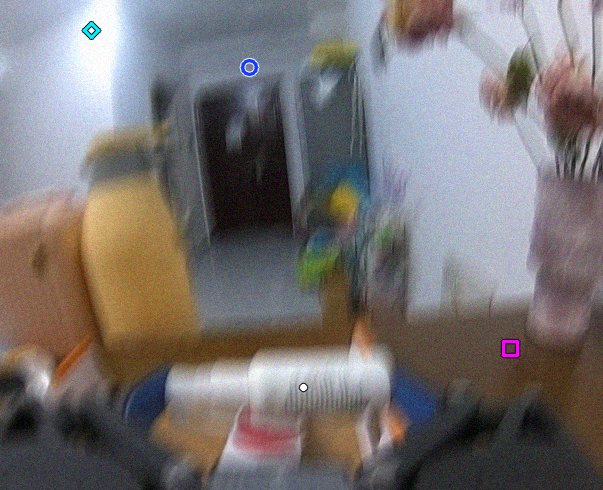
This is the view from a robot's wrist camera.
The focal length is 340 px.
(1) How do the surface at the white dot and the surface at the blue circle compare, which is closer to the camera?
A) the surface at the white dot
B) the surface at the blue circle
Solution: A
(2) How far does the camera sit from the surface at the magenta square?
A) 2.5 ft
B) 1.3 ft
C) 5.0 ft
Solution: B
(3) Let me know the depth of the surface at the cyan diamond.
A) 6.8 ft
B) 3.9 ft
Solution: A
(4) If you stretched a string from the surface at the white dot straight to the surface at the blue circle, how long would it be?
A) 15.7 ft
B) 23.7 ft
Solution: A
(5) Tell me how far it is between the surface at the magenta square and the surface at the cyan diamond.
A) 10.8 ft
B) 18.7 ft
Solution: A
